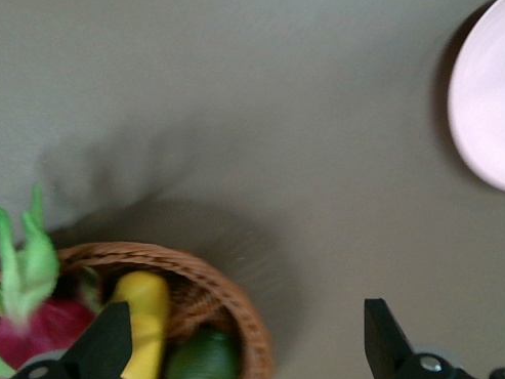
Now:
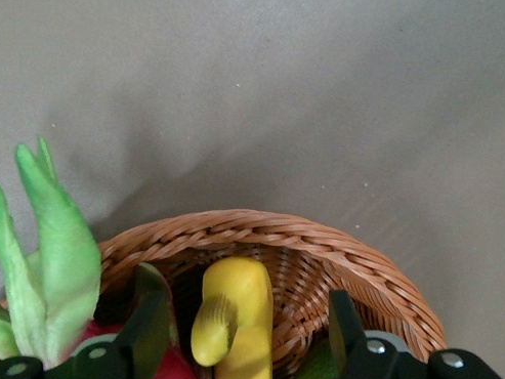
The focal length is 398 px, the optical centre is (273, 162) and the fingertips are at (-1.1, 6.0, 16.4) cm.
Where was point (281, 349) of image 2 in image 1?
[174, 330]
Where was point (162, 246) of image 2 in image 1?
[100, 258]
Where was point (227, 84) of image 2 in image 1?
[166, 153]
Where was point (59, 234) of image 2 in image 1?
[37, 252]
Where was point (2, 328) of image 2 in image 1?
out of view
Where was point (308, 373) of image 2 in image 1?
[185, 348]
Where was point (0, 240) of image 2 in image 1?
[2, 245]
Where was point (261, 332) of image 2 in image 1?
[154, 318]
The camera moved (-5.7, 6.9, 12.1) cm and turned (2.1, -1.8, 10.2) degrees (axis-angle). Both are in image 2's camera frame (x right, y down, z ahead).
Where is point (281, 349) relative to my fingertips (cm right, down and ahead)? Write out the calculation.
In image 1: (174, 330)
Lens distortion: small
Without the rotation = (174, 330) rotated by (-2.1, 1.8, -10.2) degrees = (218, 360)
Shift in x = 218 − 281 = -63 px
Pixels from centre = 218 − 273 = -55 px
Depth = (focal length × move right − pixels from centre × move ahead) ÷ shift = (398 × (-5.7) − (-55) × 12.1) ÷ (-63) = (-2268.6 − (-665.5)) ÷ (-63) = -1603.1 ÷ (-63) = 25.4 cm
Right of the camera ≈ 0.5 cm
Down from the camera ≈ 12.1 cm
Offset = (right, down, depth) − fingertips = (0.5, 12.1, 25.4) − (-1.1, 6.0, 16.4) = (1.6, 6.1, 9.0) cm
Between the fingers? no
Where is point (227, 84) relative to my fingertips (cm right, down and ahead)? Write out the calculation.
In image 1: (166, 153)
Lens distortion: small
Without the rotation = (166, 153) rotated by (-2.1, 1.8, -10.2) degrees = (181, 185)
Shift in y = 185 − 84 = 101 px
Pixels from centre = 185 − 162 = 23 px
Depth = (focal length × move down − pixels from centre × move ahead) ÷ shift = (398 × 6.9 − 23 × 12.1) ÷ 101 = (2746.2 − 278.3) ÷ 101 = 2467.9 ÷ 101 = 24.4 cm
Right of the camera = (x − centre x) × depth ÷ focal length = (227 − 273) × 24.4 ÷ 398 = -2.8 cm
Down from the camera = (y − centre y) × depth ÷ focal length = (84 − 162) × 24.4 ÷ 398 = -4.8 cm
Offset = (right, down, depth) − fingertips = (-2.8, -4.8, 24.4) − (-1.1, 6.0, 16.4) = (-1.7, -10.8, 8.0) cm
Between the fingers? no
